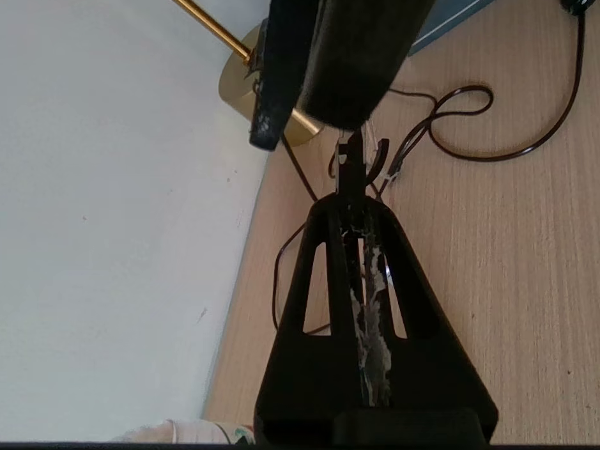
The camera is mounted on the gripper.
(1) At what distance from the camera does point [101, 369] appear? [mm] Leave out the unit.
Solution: 389
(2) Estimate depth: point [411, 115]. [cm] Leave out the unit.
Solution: 41.2
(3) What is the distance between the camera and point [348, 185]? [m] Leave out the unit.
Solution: 0.122
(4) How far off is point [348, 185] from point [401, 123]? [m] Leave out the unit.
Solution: 0.322
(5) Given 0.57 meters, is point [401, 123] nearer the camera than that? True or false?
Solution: true
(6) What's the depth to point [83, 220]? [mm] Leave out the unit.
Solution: 396
